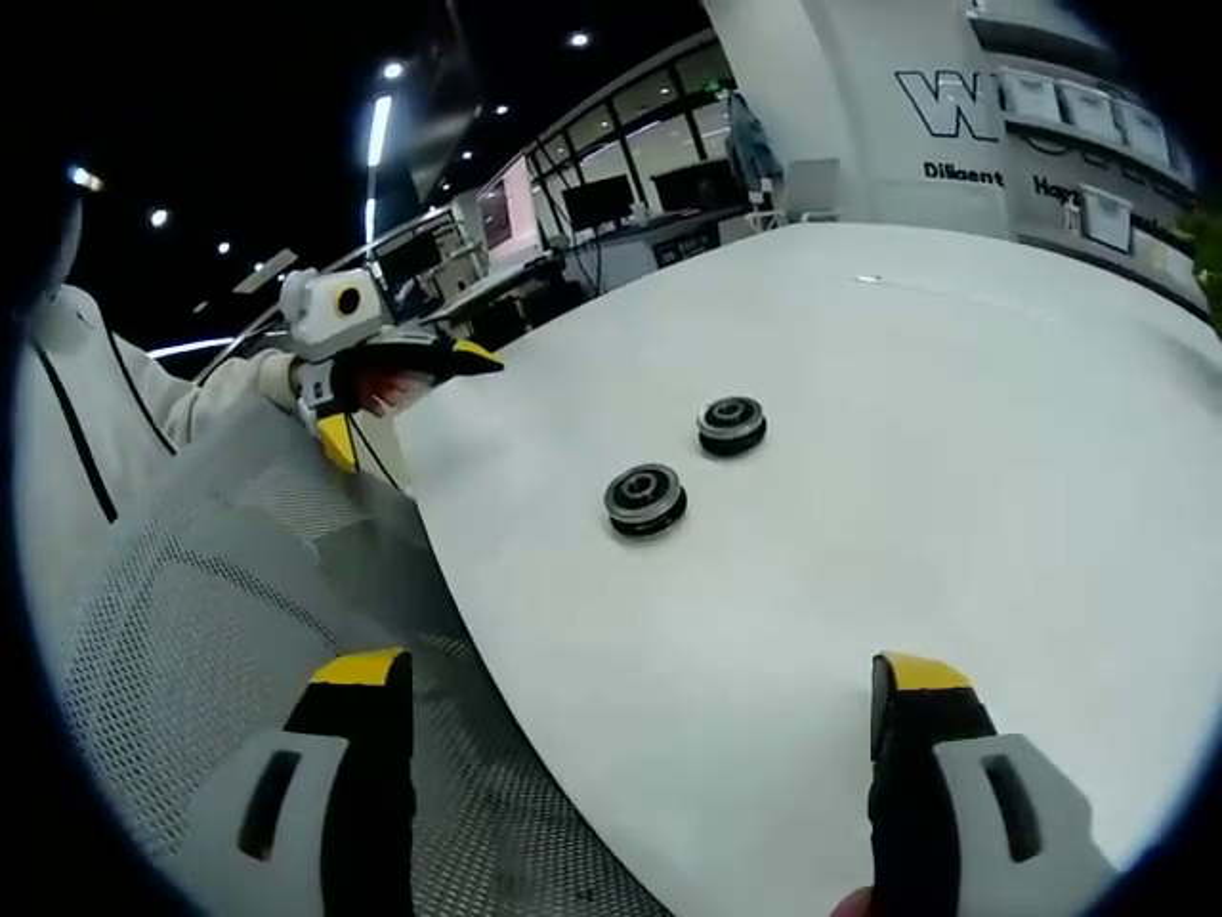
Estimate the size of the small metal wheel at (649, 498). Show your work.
Actual span ≈ 4.0 cm
Endpoints: (610, 516), (680, 485)
Span in pixels = √((680 − 610)² + (516 − 485)²) = 77 px
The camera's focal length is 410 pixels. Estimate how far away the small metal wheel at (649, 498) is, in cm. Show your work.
Distance from the camera = focal length × actual span / span in pixels = 410 × 4.0 / 77 = 21.3 cm
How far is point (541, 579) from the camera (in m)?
0.213
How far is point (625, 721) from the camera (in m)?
0.137
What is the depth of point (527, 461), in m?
0.320
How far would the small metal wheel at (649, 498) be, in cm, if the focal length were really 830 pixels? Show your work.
Distance from the camera = focal length × actual span / span in pixels = 830 × 4.0 / 77 = 43.1 cm
